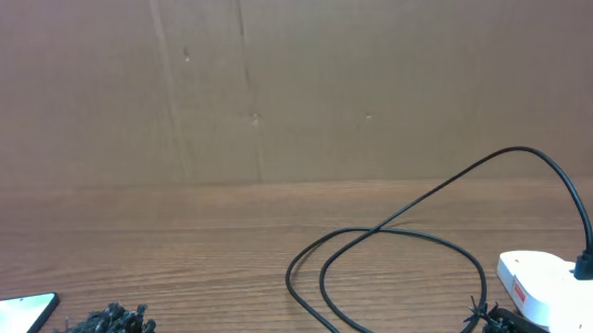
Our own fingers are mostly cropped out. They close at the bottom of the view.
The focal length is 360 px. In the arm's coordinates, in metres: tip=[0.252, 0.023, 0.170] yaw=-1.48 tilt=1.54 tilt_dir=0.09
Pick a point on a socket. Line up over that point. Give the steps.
Socket: at (563, 296)
Where the gripper would land: below the image
Offset right in the image ≈ 0.190 m
Offset up in the image ≈ 0.149 m
Image right, in the arm's axes = (cos(yaw), sin(yaw)) = (cos(-1.48), sin(-1.48)) = (0.091, -0.996)
Image up, in the arm's axes = (-sin(yaw), cos(yaw)) = (0.996, 0.091)
Move = offset right × image right + offset up × image up = 0.190 × (0.091, -0.996) + 0.149 × (0.996, 0.091) = (0.166, -0.176) m
Goal = tip + move = (0.252, 0.023) + (0.166, -0.176) = (0.418, -0.153) m
Length of the move = √(0.166² + (-0.176)²) = 0.242 m
Already lined up (within 0.02 m)? 0.242 ≥ 0.02, so no
